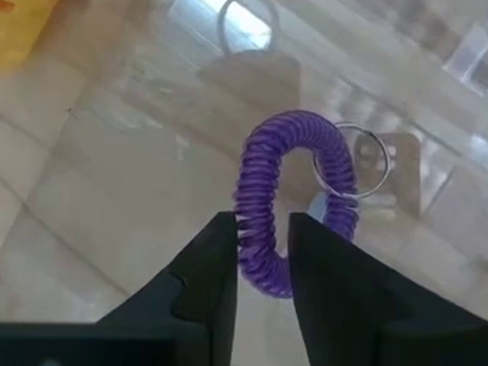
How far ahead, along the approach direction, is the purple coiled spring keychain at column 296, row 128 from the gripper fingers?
1.0 inches
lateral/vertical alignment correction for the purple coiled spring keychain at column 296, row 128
0.4 inches right; 0.7 inches up
